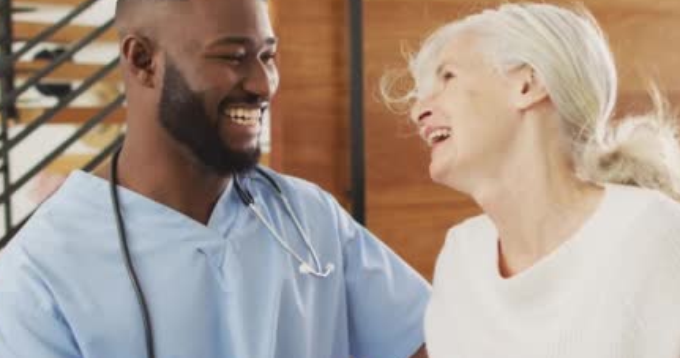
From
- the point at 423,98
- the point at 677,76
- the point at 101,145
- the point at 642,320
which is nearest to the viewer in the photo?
the point at 642,320

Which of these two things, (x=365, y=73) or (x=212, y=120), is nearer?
(x=212, y=120)

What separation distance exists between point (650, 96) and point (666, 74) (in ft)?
0.22

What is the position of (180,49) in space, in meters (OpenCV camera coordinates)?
(-0.19, -0.16, 1.37)

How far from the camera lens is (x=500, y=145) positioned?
1.27m

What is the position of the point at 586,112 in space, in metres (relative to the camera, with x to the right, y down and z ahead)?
(0.28, -0.08, 1.27)

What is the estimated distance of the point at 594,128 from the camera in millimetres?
1271

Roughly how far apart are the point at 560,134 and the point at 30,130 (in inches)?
43.2

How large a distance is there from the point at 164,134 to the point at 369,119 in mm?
556

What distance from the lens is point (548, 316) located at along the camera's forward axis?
1222 mm

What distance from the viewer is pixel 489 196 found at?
129 cm

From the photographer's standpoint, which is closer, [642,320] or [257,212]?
[642,320]

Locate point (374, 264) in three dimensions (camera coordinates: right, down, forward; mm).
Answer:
(49, 120, 1585)

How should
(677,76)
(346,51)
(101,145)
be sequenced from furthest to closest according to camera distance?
(101,145) > (677,76) > (346,51)

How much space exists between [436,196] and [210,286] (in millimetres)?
659

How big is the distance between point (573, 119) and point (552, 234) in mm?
134

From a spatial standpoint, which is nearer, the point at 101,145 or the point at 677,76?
the point at 677,76

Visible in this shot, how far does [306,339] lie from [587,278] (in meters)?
0.43

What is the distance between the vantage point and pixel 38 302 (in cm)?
128

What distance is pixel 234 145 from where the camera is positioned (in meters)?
1.38

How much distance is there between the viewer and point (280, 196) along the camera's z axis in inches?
60.8

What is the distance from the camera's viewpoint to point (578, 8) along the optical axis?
2072 millimetres

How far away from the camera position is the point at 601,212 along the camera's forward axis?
3.99 feet
